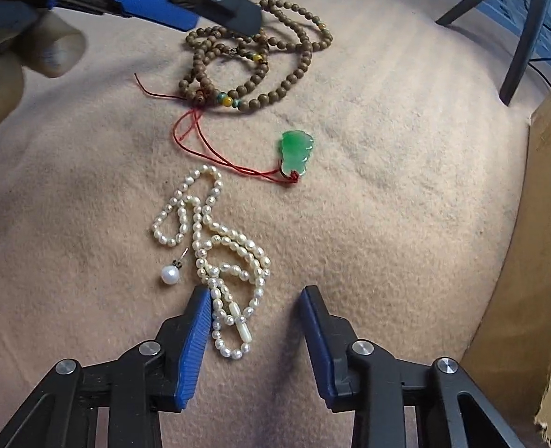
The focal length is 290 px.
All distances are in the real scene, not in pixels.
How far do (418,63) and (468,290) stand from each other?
0.581 ft

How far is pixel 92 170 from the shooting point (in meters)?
0.141

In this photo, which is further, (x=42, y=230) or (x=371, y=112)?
(x=371, y=112)

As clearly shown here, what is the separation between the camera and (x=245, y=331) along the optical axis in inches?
4.50

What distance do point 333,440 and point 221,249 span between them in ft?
0.336

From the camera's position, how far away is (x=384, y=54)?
0.187m

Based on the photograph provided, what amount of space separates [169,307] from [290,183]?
3.23 inches

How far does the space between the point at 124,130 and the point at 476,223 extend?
0.216 meters

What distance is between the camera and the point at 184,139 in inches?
5.84

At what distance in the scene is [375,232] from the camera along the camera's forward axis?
0.133 meters

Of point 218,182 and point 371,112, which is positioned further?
point 371,112

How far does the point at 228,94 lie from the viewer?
158 millimetres

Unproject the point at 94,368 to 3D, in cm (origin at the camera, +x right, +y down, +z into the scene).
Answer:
(-5.2, 4.3, 6.5)

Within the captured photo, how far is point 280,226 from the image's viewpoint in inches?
5.23

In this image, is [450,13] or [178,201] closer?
[178,201]

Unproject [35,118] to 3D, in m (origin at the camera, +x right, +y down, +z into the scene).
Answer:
(-0.187, -0.083, 0.157)

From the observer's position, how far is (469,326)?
117 mm

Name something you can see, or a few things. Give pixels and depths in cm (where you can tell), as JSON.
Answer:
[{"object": "white pearl necklace", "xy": [215, 246]}, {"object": "green jade pendant", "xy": [296, 151], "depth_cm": 14.6}, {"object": "single pearl earring", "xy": [169, 274], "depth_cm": 12.0}]
